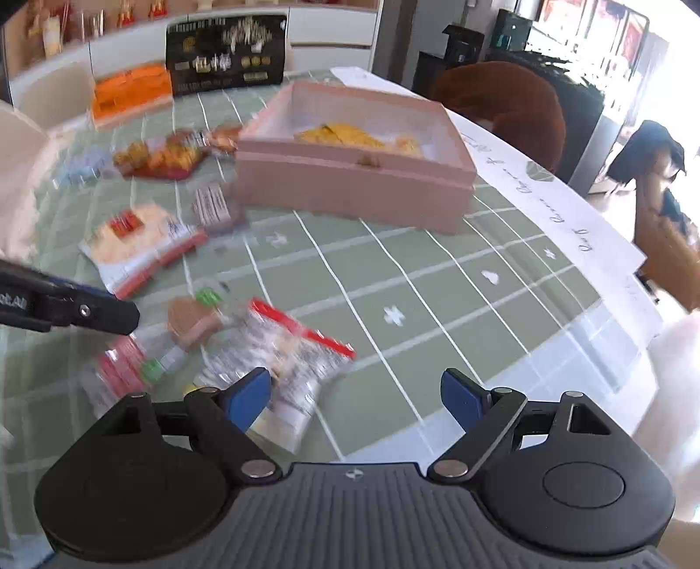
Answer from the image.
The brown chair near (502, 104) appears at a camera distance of 83 centimeters.
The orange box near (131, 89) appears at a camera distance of 38 centimeters.
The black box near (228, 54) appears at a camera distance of 47 centimeters.
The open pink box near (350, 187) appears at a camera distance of 26 centimeters.
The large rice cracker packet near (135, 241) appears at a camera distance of 21 centimeters.
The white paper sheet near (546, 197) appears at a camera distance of 37 centimeters.
